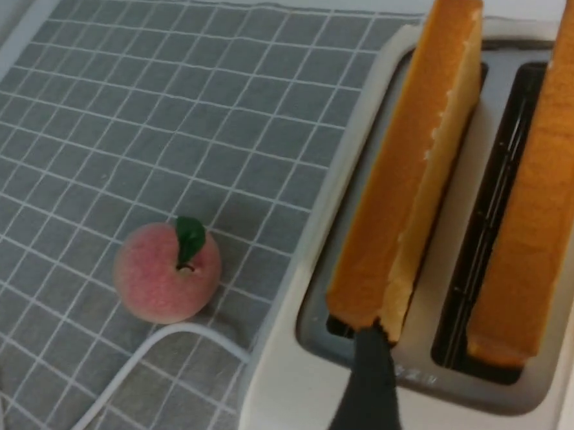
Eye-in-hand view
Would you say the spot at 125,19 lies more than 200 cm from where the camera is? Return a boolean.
False
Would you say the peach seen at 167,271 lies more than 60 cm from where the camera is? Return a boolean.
False
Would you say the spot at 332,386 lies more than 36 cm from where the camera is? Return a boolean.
False
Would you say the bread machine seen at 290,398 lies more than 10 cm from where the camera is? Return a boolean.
True
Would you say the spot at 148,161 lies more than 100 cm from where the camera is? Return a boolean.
False
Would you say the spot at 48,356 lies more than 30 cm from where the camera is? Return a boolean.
True
